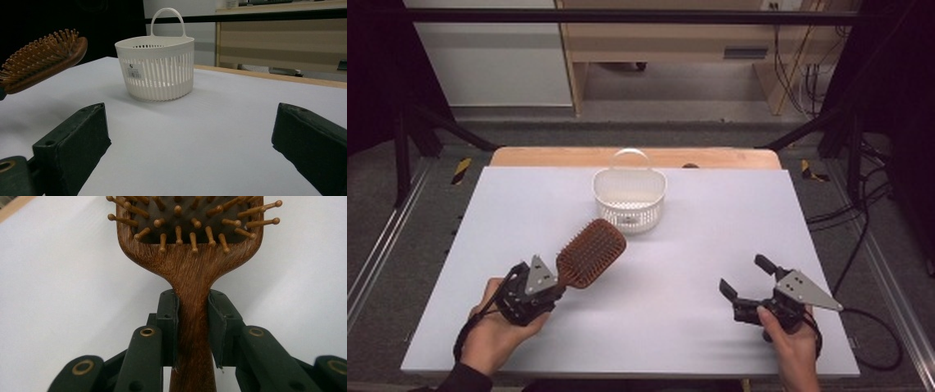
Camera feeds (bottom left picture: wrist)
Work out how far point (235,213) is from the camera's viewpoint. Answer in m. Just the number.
0.09
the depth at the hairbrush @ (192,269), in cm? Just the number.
9
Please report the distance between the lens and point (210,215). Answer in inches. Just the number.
3
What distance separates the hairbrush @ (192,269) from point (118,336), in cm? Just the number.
12
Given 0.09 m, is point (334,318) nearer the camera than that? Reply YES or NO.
NO
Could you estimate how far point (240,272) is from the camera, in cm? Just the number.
17
